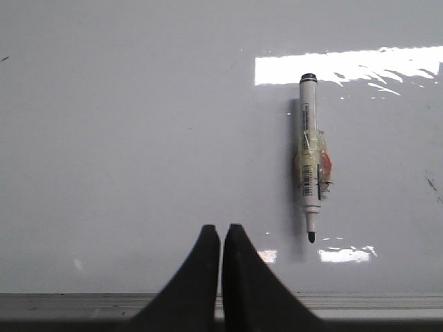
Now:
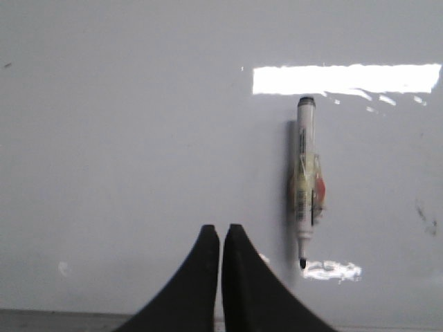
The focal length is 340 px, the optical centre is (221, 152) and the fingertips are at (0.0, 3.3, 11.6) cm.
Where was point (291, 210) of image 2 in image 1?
[297, 186]
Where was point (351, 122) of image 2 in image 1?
[356, 99]
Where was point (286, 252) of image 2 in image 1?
[293, 227]
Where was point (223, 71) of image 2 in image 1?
[223, 57]
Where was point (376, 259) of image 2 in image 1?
[388, 228]
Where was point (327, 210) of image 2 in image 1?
[335, 184]
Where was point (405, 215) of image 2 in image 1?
[415, 186]
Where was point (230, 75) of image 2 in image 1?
[230, 62]
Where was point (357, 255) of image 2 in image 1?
[368, 226]
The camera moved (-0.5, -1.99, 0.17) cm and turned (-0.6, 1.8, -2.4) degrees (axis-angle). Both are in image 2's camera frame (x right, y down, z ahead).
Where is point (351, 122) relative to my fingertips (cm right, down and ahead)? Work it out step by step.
Same point in image 1: (356, 99)
Lens distortion: small
With the camera's turn undone = (356, 99) rotated by (0.6, -1.8, 2.4) degrees = (346, 101)
Parallax in y = 101 − 122 = -21 px
Pixels from centre = 101 − 152 = -51 px
Depth = (focal length × move down − pixels from centre × move ahead) ÷ parallax = (340 × (-1.99) − (-51) × 0.17) ÷ (-21) = (-676.6 − (-8.67)) ÷ (-21) = -667.93 ÷ (-21) = 31.8 cm
Right of the camera = (x − centre x) × depth ÷ focal length = (351 − 221) × 31.8 ÷ 340 = 12.2 cm
Down from the camera = (y − centre y) × depth ÷ focal length = (122 − 152) × 31.8 ÷ 340 = -2.8 cm
Offset = (right, down, depth) − fingertips = (12.2, -2.8, 31.8) − (0.0, 3.3, 11.6) = (12.2, -6.1, 20.2) cm
Between the fingers? no
